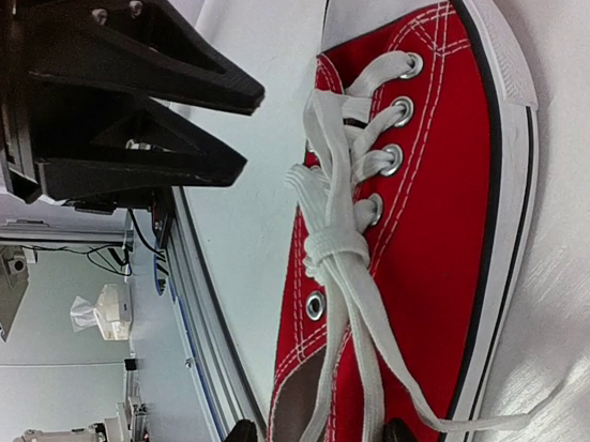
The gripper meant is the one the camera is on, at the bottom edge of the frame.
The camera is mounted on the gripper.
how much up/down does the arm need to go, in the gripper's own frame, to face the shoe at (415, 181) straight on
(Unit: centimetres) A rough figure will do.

It's 6 cm up.

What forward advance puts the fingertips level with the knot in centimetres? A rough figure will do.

3 cm ahead.

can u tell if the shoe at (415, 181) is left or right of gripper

Right, as far as I can tell.

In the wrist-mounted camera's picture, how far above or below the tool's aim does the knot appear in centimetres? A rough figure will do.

That's 4 cm up, gripper frame.

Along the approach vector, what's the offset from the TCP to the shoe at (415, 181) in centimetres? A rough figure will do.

4 cm from the fingertips.

